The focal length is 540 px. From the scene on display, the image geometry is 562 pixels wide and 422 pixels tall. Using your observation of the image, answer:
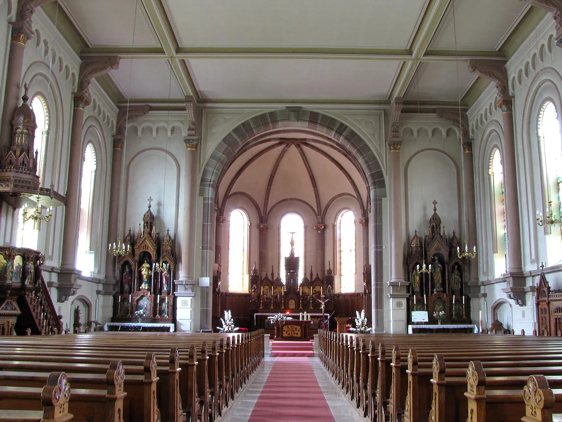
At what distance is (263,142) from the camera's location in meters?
22.4

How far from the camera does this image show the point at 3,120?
11569mm

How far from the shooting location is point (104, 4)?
540 inches

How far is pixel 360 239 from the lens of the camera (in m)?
26.7

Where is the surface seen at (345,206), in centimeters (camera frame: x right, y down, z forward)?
(334, -25, 2764)

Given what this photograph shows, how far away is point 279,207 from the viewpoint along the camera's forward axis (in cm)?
2857

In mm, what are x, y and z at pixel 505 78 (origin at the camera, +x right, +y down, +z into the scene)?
(6554, -3858, 15557)

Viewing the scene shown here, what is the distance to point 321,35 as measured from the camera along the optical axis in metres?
14.9

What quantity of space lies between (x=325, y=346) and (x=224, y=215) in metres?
13.2

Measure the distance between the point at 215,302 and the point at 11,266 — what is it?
12.4 meters

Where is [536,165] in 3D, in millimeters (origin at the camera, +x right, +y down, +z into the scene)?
(6812, -1214, 14104)

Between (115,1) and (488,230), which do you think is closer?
(115,1)

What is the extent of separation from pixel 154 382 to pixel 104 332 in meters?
9.90

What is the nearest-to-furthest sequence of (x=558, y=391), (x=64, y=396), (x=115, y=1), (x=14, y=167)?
(x=64, y=396) < (x=558, y=391) < (x=14, y=167) < (x=115, y=1)

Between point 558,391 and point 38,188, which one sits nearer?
point 558,391

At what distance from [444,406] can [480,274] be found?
1514 centimetres

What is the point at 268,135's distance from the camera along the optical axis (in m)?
20.6

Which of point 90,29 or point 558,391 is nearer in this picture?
point 558,391

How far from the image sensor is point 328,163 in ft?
88.4

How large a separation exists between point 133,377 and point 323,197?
24.6 m

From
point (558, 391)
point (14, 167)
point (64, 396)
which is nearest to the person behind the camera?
point (64, 396)

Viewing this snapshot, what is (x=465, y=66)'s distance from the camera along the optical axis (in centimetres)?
1661

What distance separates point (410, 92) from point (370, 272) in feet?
24.6
